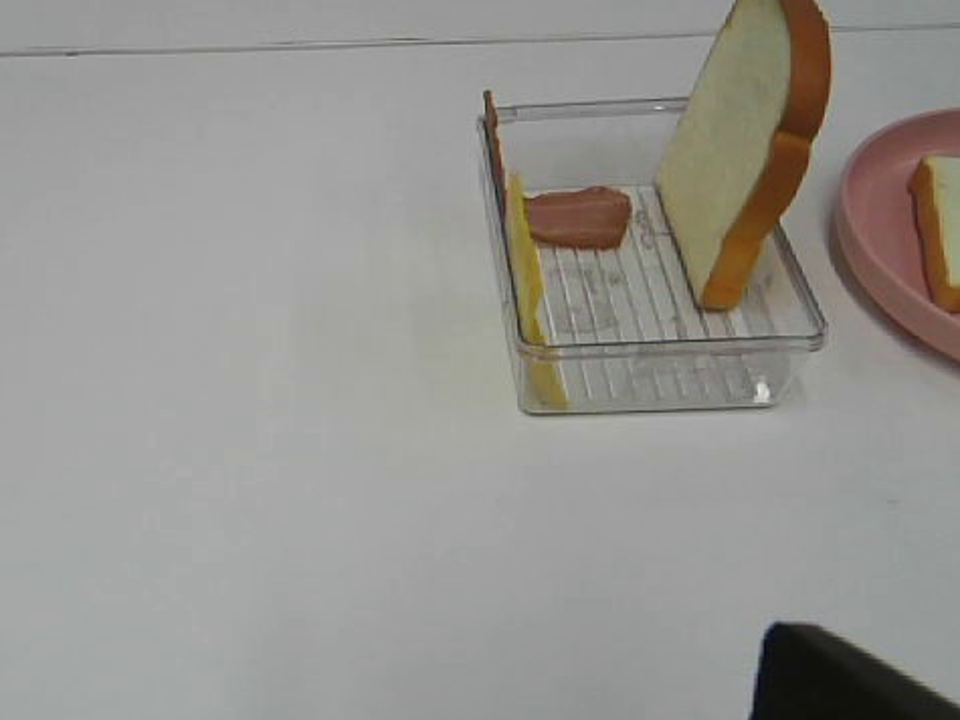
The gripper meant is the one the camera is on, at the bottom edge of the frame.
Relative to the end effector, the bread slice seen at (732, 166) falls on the right.
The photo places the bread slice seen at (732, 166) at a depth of 0.477 meters.
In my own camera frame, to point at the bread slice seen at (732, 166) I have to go up.
